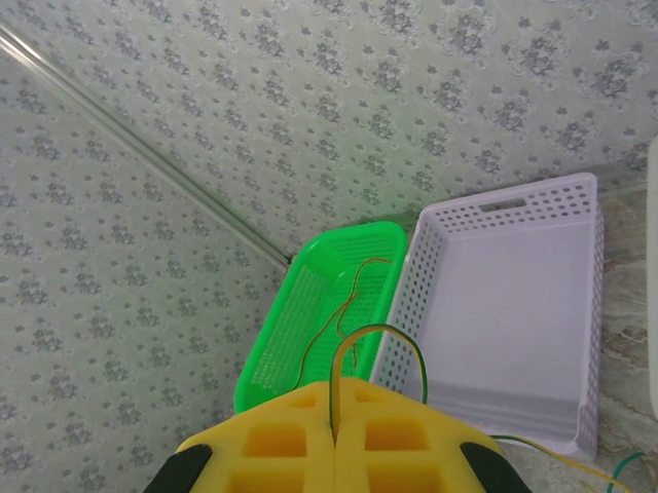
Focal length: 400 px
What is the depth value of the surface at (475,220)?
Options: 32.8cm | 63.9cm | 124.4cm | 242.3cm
63.9cm
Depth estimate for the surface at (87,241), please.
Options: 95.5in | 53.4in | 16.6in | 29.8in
29.8in
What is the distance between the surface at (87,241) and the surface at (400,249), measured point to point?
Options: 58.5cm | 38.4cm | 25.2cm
58.5cm
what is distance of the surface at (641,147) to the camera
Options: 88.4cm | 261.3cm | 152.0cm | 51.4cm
51.4cm
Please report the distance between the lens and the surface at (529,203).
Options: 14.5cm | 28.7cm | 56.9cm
56.9cm
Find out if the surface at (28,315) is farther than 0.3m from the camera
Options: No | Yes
Yes
